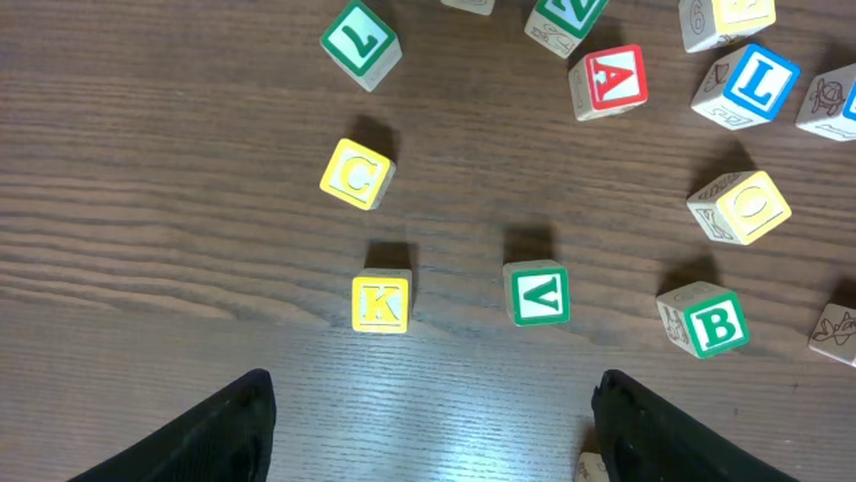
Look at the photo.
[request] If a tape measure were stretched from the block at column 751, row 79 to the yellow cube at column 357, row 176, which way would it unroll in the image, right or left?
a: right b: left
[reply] b: left
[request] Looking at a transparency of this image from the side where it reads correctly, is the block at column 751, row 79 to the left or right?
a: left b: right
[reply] b: right
